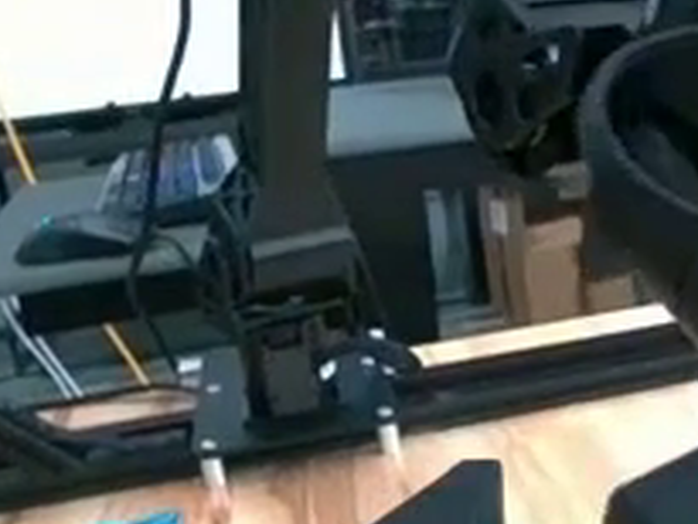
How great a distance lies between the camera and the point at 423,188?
109.4 cm

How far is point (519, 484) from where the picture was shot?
0.63 metres

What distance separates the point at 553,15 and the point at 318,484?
0.38 metres

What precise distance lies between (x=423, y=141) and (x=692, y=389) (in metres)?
0.46

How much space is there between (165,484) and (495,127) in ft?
1.34

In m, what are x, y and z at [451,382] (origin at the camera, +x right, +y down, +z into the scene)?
(0.074, 0.085, 0.777)

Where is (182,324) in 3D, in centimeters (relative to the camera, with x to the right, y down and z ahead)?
(-14.2, 5.8, 105.4)

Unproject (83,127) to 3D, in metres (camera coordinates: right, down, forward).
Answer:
(-0.673, -0.353, 3.174)

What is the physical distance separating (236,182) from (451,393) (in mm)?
215

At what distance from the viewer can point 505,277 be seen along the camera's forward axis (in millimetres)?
3246

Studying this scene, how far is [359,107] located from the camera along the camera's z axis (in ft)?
4.53

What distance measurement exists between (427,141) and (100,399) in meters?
0.41

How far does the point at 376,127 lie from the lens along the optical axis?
1190 millimetres

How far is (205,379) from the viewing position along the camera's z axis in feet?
2.66

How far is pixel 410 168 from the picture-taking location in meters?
1.09

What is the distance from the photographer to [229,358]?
839mm

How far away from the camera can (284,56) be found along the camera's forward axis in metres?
0.59
